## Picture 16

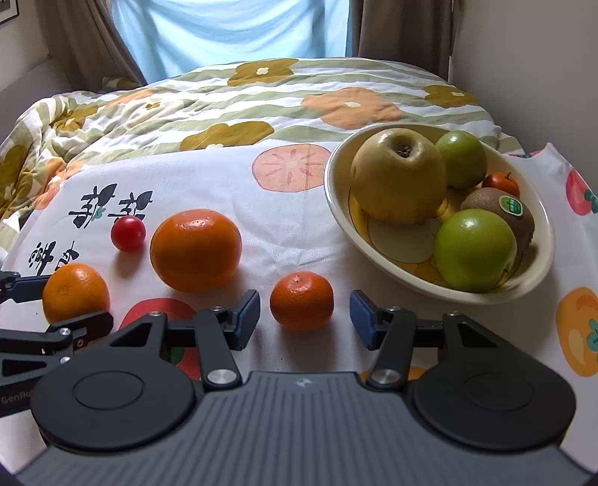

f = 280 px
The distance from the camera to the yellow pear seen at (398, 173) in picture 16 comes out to 16.8 cm.
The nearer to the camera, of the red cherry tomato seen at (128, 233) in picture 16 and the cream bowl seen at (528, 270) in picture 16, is the cream bowl.
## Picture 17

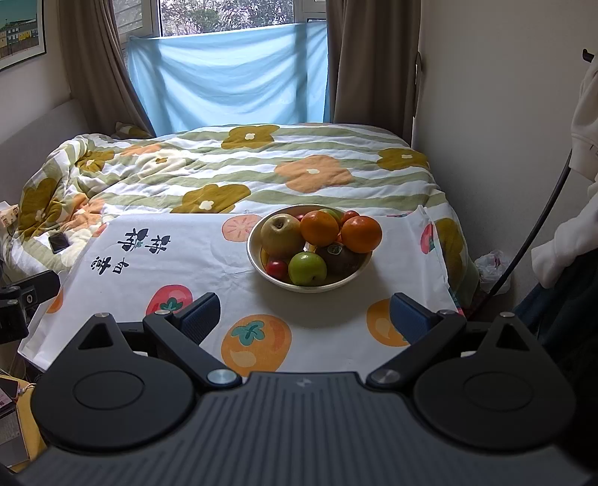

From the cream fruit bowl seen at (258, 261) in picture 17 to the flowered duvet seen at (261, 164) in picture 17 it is 73.2 cm.
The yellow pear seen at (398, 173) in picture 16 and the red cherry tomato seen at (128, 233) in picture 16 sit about 20.7 cm from each other.
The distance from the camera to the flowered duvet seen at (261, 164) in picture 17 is 108.3 cm.
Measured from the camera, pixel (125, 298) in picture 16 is 17.6 cm away.
